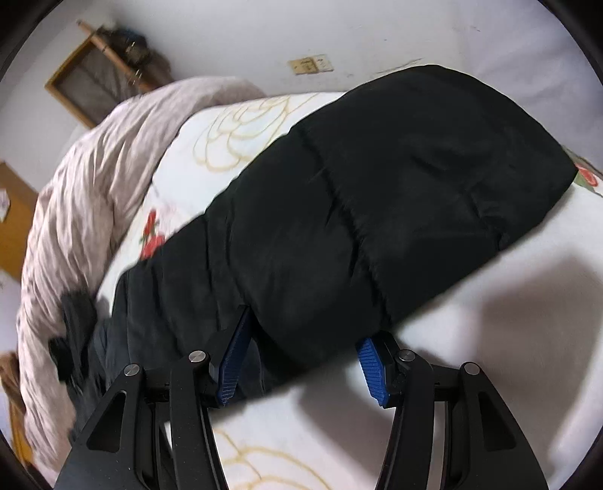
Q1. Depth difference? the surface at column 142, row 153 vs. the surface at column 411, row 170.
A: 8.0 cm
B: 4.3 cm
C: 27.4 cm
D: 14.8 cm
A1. C

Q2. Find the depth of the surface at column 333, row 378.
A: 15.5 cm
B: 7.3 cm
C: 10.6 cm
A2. C

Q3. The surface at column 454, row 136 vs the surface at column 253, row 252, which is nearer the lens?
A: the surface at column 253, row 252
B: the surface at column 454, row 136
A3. B

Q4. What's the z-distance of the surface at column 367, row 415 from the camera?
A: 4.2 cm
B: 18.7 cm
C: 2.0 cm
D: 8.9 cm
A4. D

